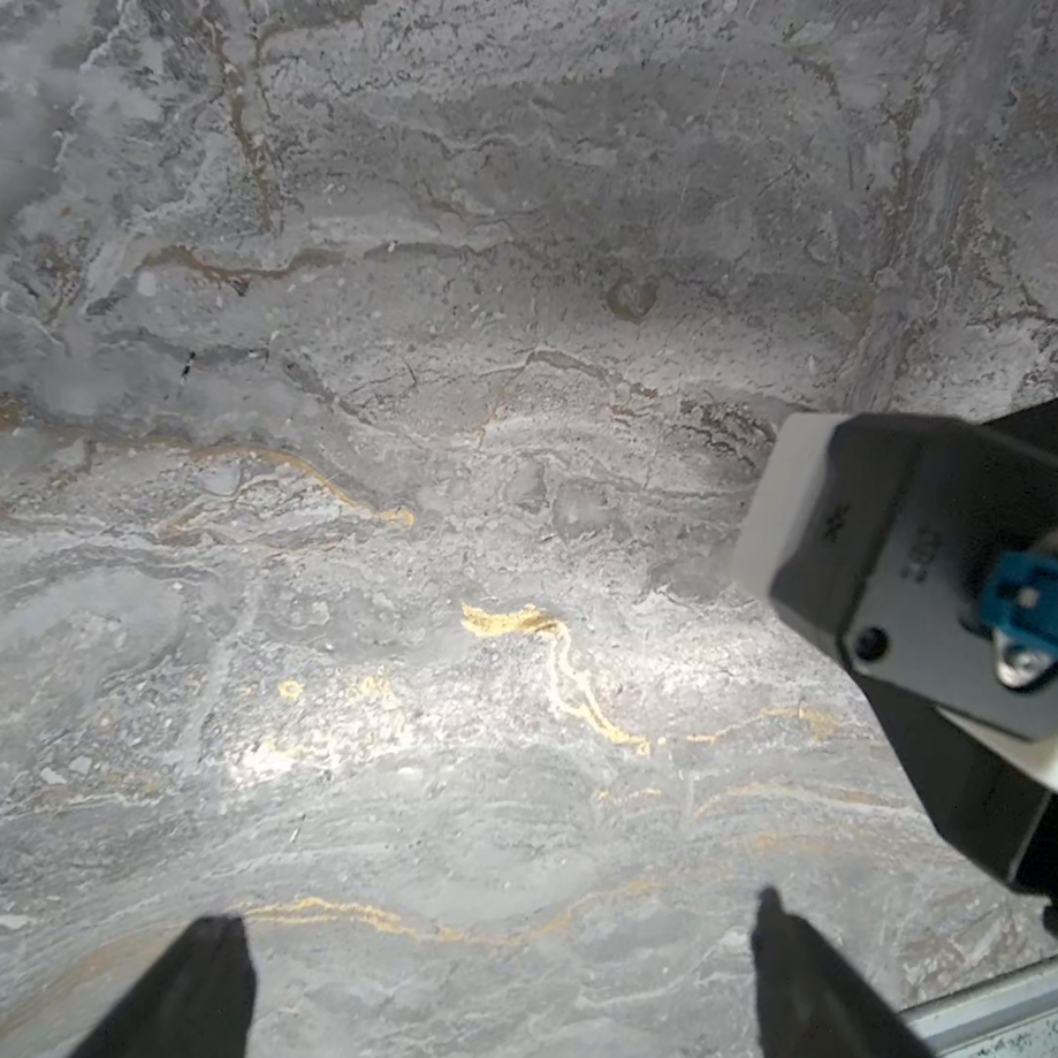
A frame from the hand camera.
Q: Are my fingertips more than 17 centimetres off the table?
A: no
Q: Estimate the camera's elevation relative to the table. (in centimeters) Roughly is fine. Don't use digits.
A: twenty centimetres
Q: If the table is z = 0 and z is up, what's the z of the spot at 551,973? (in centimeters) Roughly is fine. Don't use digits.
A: zero centimetres
